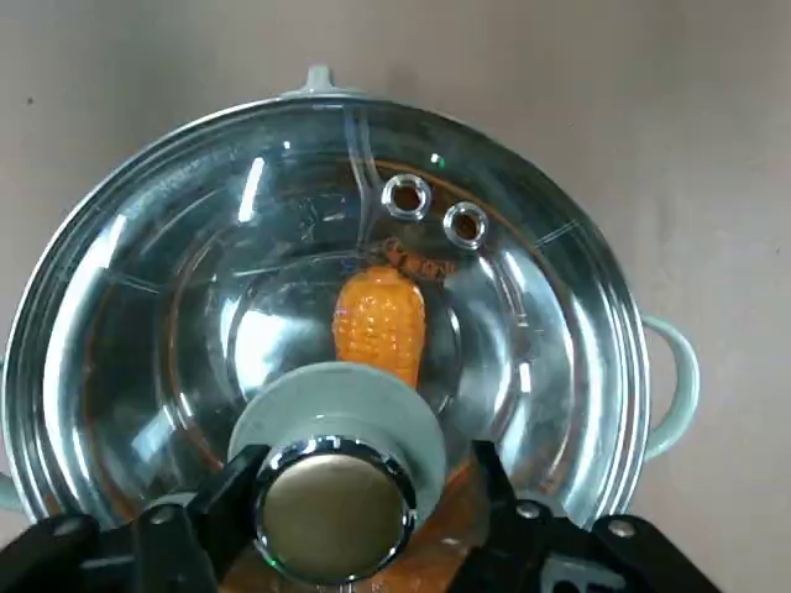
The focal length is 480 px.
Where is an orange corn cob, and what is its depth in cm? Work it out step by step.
Position in the image: (380, 324)
Edges: (334, 312), (426, 331)
Size in the image = √((426 - 334)² + (331 - 312)²) = 94 px
Physical size ≈ 4.8 cm
Depth = focal length × physical size / size in the image = 480 × 4.8 / 94 = 24.5 cm
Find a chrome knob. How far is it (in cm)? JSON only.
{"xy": [335, 512], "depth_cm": 12.3}
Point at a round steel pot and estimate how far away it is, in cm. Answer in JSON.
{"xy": [618, 358], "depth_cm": 20.3}
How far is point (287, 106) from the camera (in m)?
0.18
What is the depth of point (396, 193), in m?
0.22
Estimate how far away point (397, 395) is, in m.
0.15
